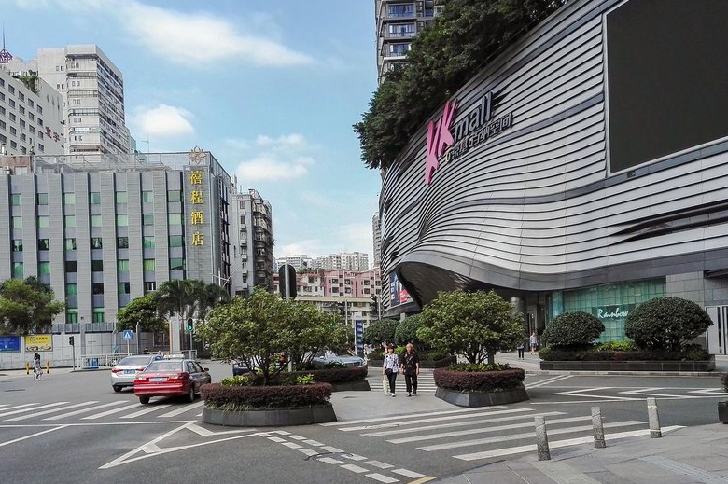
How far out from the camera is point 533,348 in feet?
155

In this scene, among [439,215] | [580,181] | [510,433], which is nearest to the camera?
[510,433]

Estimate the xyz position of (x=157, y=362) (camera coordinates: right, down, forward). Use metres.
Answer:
(-6.77, 3.94, 22.63)

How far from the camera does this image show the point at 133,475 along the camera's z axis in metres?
9.87

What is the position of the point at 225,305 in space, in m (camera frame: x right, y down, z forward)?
(-3.51, 1.61, 17.49)

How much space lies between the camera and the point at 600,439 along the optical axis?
10.9 m

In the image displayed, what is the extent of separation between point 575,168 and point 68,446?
31.7 metres

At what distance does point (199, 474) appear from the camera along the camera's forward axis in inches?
386

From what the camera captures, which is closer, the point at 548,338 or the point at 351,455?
the point at 351,455

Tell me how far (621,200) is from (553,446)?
26521 mm

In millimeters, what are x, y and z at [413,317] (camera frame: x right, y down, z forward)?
(2816, 4261, 38998)

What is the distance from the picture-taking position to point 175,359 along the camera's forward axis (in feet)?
76.9

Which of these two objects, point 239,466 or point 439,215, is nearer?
point 239,466

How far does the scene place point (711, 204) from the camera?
31.2 m

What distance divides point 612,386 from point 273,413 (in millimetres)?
12862

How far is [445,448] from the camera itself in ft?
38.3

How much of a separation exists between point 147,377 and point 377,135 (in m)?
45.8

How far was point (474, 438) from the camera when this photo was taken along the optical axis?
1260 cm

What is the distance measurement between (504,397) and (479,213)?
2844 cm

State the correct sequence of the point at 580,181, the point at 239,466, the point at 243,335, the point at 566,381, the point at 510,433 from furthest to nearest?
1. the point at 580,181
2. the point at 566,381
3. the point at 243,335
4. the point at 510,433
5. the point at 239,466

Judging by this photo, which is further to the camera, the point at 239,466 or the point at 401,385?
the point at 401,385

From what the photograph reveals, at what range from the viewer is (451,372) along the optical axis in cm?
1918

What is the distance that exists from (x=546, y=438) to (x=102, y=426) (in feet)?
35.8
